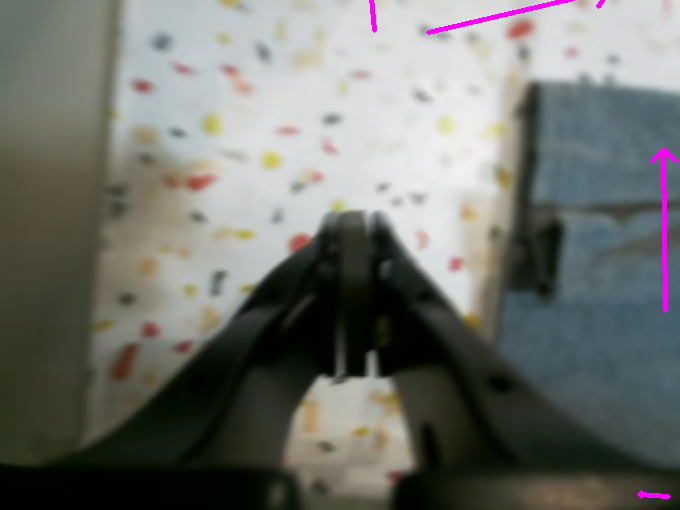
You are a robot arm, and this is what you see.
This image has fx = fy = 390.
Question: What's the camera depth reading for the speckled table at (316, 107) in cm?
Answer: 21.7 cm

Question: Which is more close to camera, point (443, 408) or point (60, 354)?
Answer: Point (443, 408)

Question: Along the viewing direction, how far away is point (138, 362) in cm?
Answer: 21.2 cm

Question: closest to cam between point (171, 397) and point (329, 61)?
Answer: Point (171, 397)

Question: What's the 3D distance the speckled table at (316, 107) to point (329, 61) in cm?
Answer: 2.7 cm

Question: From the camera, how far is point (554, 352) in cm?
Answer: 21.4 cm

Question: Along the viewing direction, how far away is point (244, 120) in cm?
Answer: 21.6 cm

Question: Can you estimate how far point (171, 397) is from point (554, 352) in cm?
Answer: 21.6 cm

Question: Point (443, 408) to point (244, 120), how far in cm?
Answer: 19.2 cm

